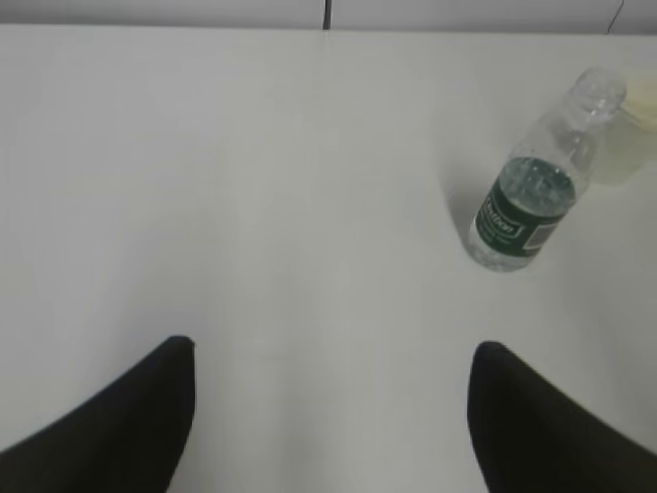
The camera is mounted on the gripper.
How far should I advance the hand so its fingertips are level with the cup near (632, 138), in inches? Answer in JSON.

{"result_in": 13.9}

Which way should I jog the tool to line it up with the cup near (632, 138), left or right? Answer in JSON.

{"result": "right"}

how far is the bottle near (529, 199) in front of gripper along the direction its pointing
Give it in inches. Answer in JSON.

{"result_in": 9.5}

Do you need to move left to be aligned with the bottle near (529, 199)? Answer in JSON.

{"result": false}

